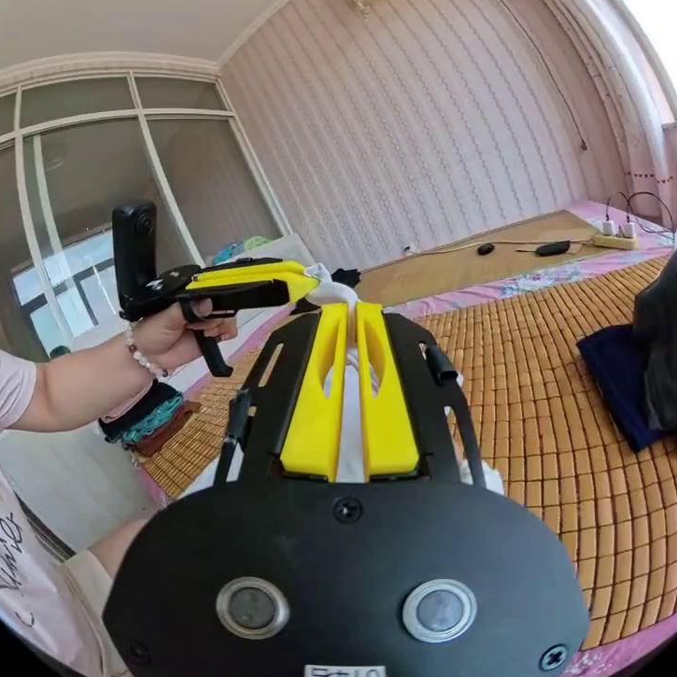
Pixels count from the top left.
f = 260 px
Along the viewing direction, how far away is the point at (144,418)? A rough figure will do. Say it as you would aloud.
seventy-one centimetres
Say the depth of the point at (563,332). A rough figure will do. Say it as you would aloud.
forty-two centimetres
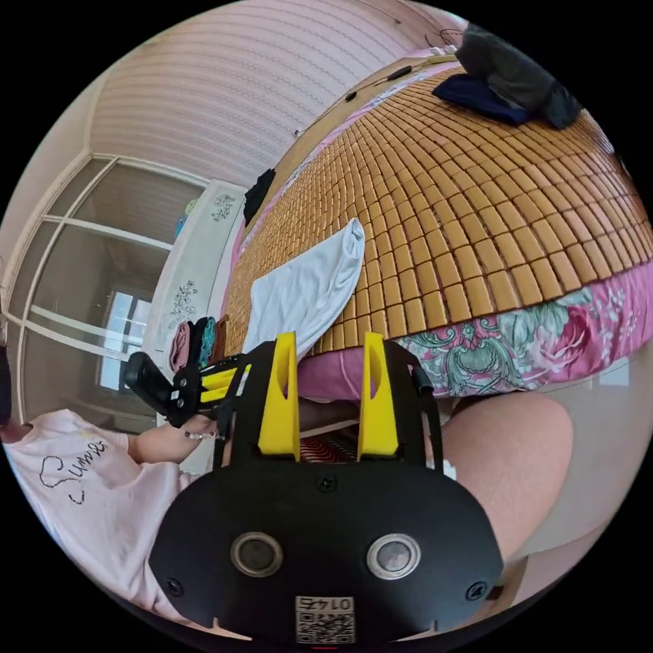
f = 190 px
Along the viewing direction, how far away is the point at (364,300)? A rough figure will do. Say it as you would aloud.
twenty-four centimetres
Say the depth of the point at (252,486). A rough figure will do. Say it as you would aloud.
four centimetres
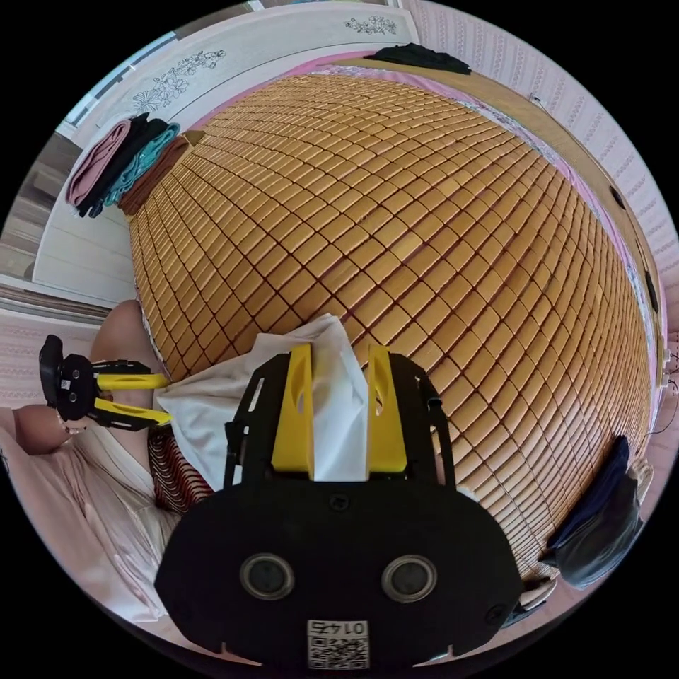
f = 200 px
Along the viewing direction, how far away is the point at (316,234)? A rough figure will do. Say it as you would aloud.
nineteen centimetres
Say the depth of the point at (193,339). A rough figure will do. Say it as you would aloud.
twenty centimetres
